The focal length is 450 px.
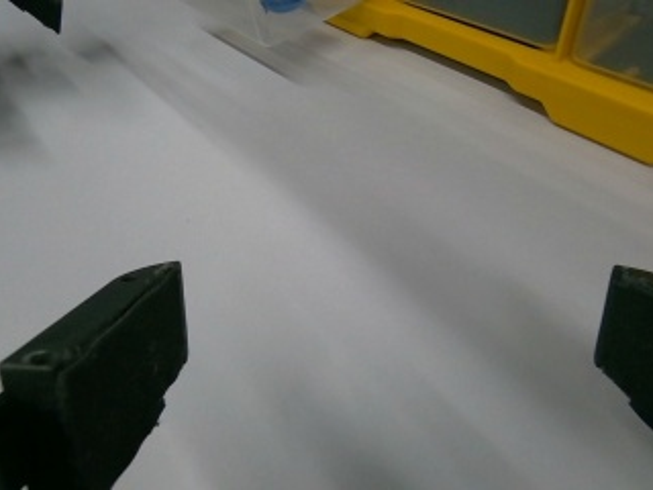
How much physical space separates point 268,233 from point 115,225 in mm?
75

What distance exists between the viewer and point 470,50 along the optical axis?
233 millimetres

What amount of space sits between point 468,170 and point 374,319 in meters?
0.087

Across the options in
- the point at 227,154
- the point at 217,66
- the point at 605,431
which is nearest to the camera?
the point at 605,431

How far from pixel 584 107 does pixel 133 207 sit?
8.38 inches

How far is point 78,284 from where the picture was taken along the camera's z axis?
187 millimetres

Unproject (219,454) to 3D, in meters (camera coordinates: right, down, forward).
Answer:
(-0.032, 0.063, 0.134)

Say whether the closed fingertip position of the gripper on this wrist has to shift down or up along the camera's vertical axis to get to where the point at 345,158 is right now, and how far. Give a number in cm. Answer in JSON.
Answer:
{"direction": "up", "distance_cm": 4.8}

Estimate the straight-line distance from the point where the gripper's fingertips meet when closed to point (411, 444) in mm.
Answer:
55

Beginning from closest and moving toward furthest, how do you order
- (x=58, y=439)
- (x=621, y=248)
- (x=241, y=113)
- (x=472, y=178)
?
(x=58, y=439), (x=621, y=248), (x=472, y=178), (x=241, y=113)

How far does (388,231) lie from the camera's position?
7.12 inches

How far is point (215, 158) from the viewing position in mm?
229

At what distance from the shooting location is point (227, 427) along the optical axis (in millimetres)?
139

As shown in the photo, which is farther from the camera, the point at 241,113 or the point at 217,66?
the point at 217,66

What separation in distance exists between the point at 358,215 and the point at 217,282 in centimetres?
6.4

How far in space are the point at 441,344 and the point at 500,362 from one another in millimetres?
19

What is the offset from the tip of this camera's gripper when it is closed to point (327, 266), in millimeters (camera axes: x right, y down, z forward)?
(-13, 2, 62)

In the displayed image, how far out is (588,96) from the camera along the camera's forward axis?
0.189 m

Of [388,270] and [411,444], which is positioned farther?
[388,270]

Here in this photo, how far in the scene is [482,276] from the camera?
160 millimetres

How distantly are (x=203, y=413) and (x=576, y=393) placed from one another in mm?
115

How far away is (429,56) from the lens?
0.266 meters

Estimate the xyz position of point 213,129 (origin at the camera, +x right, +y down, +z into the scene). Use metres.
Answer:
(-0.062, -0.064, 0.247)

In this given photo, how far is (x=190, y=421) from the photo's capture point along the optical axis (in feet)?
0.466

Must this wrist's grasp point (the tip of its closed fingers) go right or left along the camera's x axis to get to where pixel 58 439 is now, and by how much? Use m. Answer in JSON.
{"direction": "left", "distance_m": 0.049}

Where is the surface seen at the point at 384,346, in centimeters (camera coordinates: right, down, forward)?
(2.0, 3.4, 14.9)

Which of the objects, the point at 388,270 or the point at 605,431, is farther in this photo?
the point at 388,270
